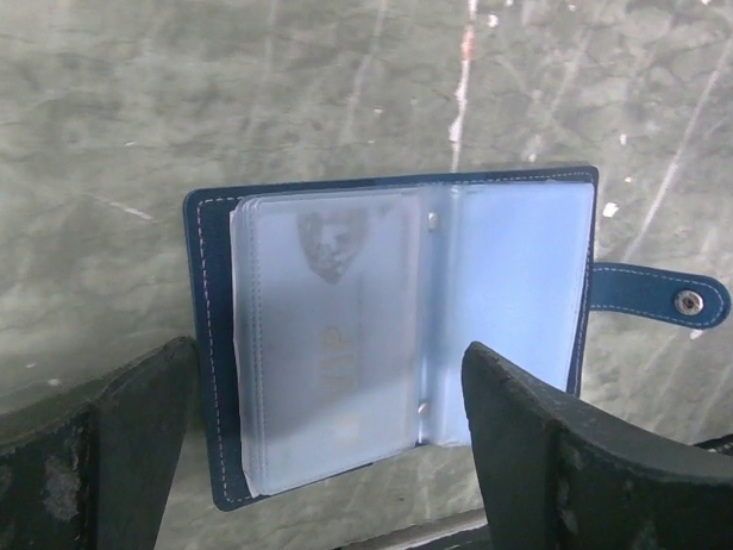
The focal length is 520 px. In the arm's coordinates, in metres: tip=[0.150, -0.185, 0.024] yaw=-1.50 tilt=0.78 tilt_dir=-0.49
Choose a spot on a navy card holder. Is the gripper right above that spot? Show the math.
Navy card holder: at (361, 273)
Spot straight below the gripper: (312, 337)
Gap right in the image ≈ 0.015 m
Gap up in the image ≈ 0.019 m
Image right, in the arm's axes = (cos(yaw), sin(yaw)) = (cos(-1.50), sin(-1.50)) = (0.071, -0.997)
Image up, in the arm's axes = (-sin(yaw), cos(yaw)) = (0.997, 0.071)
Move = gap right × image right + gap up × image up = 0.015 × (0.071, -0.997) + 0.019 × (0.997, 0.071) = (0.020, -0.014) m
Target = tip + move = (0.150, -0.185) + (0.020, -0.014) = (0.170, -0.199) m
Length of the move = √(0.020² + (-0.014)²) = 0.024 m
Lined up (within 0.02 m)? 0.024 ≥ 0.02, so no
